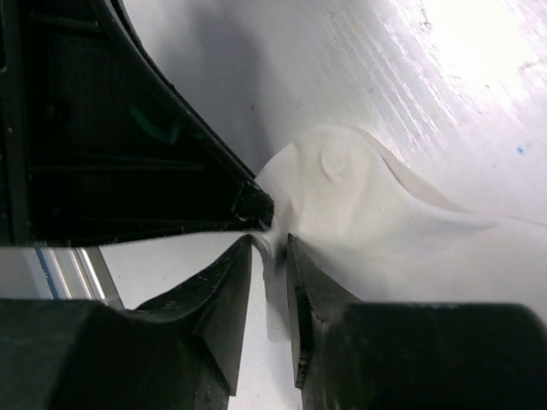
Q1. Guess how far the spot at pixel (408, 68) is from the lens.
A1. around 5 inches

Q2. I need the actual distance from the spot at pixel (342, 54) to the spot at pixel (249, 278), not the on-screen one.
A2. around 4 inches

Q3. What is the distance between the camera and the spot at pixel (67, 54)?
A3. around 4 inches

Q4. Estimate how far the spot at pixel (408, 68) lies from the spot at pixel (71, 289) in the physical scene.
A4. around 11 inches

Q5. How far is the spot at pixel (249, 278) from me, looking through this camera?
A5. around 6 inches

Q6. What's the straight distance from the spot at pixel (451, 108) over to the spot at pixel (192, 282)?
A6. around 4 inches

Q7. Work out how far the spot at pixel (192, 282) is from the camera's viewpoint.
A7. around 4 inches

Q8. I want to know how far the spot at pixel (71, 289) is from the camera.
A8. around 11 inches

